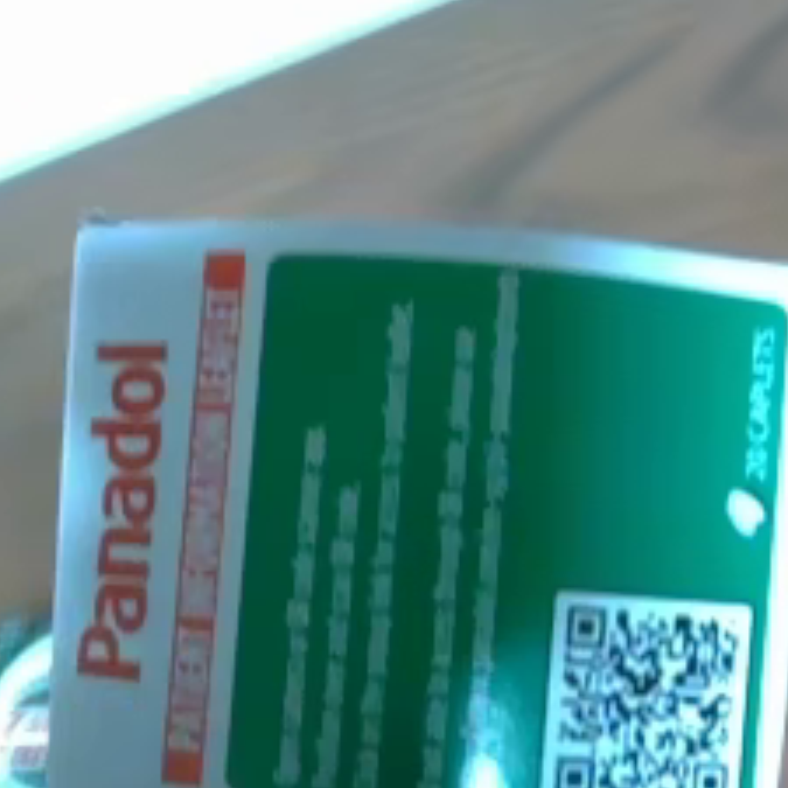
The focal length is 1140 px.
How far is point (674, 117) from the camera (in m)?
0.37
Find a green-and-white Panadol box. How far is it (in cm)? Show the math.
Pixel: (439, 436)
Endpoints: (53, 694), (781, 734)
Span in the image = √((781 − 53)² + (734 − 694)²) = 729 px
Actual span ≈ 4.7 cm
Distance = focal length × actual span ÷ span in the image = 1140 × 4.7 ÷ 729 = 7.3 cm
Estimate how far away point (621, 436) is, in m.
0.07
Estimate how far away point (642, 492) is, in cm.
7.1
